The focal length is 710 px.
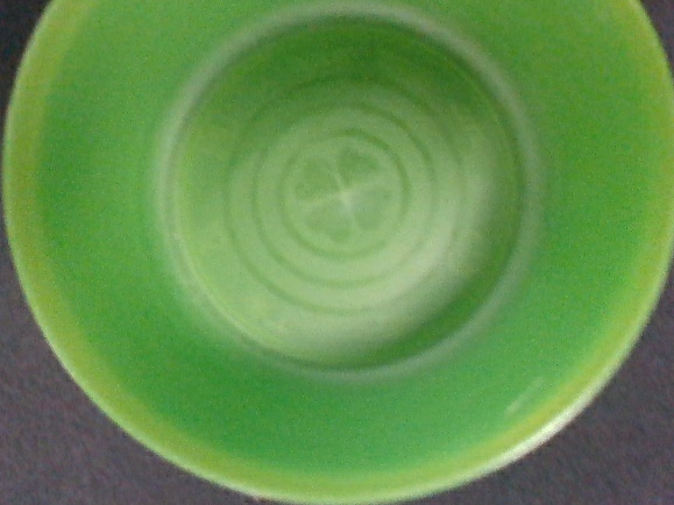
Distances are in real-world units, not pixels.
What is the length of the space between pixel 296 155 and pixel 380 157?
21 mm

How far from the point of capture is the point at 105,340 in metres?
0.138

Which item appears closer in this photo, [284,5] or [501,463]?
[501,463]

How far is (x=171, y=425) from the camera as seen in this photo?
5.21 inches

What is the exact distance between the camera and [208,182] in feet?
0.566

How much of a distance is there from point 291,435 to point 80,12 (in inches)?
3.59

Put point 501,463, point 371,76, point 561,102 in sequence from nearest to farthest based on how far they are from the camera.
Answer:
point 501,463 < point 561,102 < point 371,76

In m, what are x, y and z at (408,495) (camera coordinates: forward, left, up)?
(0.126, -0.013, -0.043)

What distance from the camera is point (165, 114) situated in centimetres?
16.8

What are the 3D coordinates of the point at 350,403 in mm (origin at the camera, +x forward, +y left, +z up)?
(157, -3, -34)

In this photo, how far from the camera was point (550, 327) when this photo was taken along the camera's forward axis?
0.145m

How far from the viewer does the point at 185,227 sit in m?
0.172

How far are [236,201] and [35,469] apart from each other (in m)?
0.086

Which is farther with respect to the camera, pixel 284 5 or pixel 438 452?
pixel 284 5

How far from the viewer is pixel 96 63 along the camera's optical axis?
0.467 ft

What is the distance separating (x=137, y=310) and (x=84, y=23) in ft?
0.194

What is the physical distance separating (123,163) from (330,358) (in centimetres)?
6.6

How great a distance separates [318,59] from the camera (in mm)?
171

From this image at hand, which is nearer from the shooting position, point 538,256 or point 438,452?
point 438,452

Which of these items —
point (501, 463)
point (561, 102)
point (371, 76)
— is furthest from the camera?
point (371, 76)

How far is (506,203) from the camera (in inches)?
6.60

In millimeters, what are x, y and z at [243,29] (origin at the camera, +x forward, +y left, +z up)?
(166, 22, 52)

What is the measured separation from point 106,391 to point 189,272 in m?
0.048
